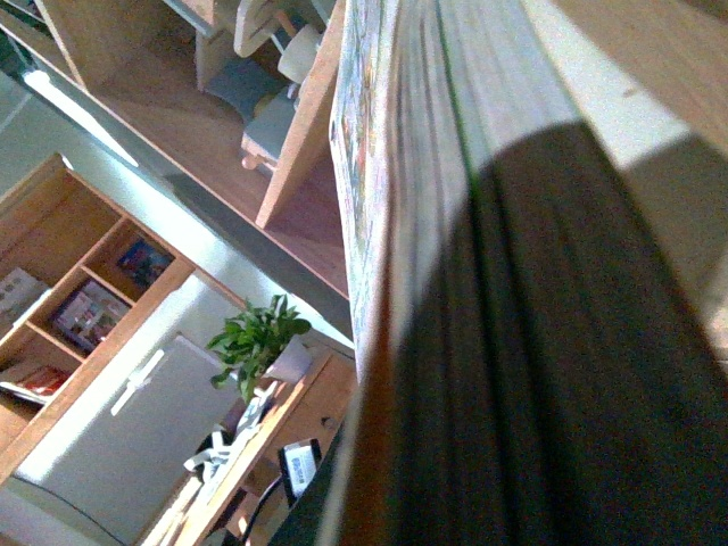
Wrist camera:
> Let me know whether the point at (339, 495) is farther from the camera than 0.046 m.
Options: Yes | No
Yes
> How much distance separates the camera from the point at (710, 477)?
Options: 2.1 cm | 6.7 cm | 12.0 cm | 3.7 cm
6.7 cm
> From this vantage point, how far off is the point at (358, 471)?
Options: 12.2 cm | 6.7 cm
6.7 cm
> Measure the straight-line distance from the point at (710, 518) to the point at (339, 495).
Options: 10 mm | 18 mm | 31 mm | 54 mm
54 mm
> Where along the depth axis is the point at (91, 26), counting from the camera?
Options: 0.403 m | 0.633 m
0.633 m
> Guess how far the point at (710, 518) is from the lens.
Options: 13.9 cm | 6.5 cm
6.5 cm
